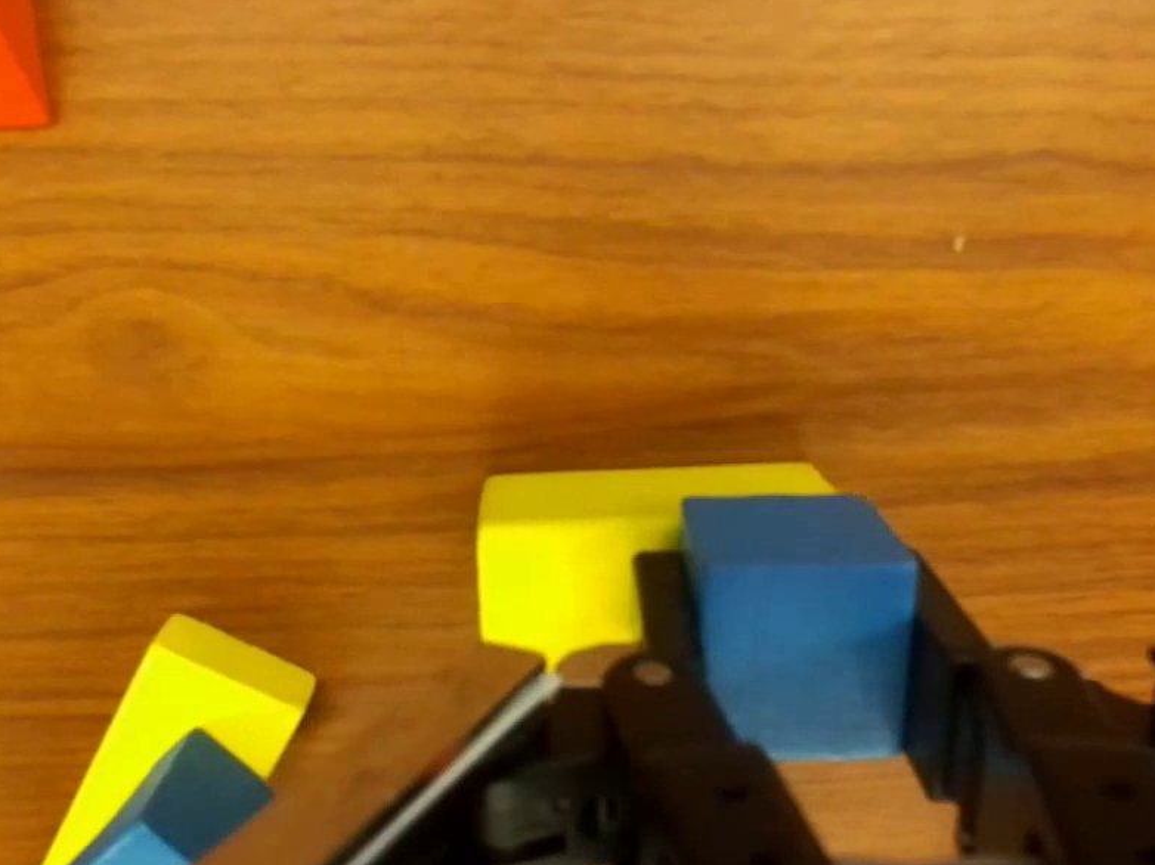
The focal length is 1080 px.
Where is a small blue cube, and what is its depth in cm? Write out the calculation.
Pixel: (804, 636)
Opposite edges: (801, 496), (801, 760)
Span in pixels = 760 - 496 = 264 px
Real span ≈ 3.8 cm
Depth = focal length · real span / span in pixels = 1080 · 3.8 / 264 = 15.5 cm
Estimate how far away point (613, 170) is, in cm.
17.9
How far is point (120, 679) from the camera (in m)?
0.204
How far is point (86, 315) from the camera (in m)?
0.182
